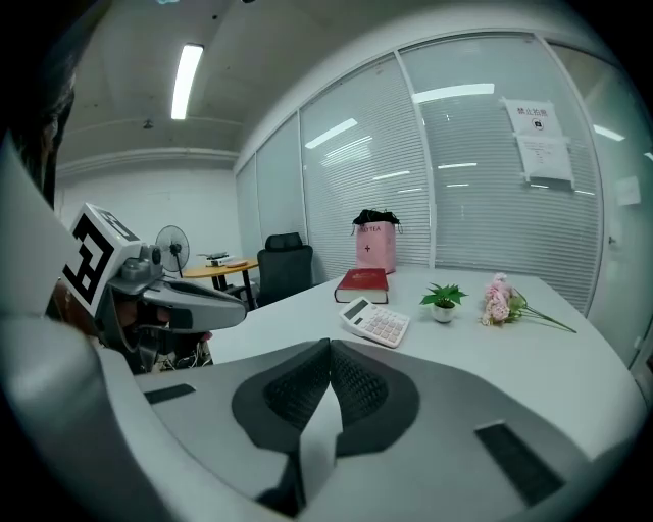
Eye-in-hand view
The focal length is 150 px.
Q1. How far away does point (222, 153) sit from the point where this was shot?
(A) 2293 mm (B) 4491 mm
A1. (A)

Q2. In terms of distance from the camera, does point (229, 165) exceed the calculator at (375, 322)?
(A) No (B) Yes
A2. (B)

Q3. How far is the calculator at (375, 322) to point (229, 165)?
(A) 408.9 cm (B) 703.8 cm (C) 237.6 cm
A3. (A)

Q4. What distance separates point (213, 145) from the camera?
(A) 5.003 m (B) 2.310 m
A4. (B)

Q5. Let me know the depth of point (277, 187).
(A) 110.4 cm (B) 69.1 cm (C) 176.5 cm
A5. (C)

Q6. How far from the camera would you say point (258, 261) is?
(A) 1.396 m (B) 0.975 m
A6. (A)

